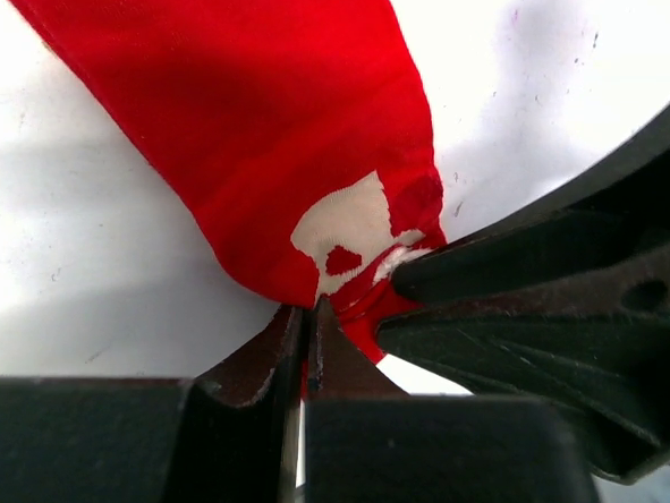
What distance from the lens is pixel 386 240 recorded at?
6.04 inches

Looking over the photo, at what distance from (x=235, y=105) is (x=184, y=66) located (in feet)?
0.051

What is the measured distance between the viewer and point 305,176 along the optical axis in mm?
130

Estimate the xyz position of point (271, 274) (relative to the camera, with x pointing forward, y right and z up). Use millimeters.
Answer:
(133, -19, -7)

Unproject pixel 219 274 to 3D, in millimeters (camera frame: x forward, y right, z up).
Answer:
(135, -35, -7)

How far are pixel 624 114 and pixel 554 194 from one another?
0.151 meters

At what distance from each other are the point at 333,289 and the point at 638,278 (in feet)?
0.276

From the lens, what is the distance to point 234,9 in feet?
0.362

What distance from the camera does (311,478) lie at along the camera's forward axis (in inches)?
1.16

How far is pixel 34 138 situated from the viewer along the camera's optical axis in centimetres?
9.8

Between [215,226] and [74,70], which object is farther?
[215,226]

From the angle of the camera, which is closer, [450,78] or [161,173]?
[161,173]

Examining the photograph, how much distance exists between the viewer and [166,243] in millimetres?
123

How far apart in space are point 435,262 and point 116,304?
0.334ft

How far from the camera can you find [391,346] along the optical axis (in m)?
0.144

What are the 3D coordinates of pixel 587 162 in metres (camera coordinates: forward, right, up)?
(0.238, 0.136, 0.048)

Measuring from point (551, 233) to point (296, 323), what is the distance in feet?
0.266

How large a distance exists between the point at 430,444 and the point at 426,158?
13.4cm

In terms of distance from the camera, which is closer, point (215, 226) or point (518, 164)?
point (215, 226)

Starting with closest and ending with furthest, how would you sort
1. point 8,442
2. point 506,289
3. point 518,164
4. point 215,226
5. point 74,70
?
point 8,442 < point 74,70 < point 215,226 < point 506,289 < point 518,164

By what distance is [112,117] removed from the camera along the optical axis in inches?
4.10

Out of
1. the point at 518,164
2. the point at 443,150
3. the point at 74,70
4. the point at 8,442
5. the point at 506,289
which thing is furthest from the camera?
the point at 518,164

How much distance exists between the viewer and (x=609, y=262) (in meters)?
0.134
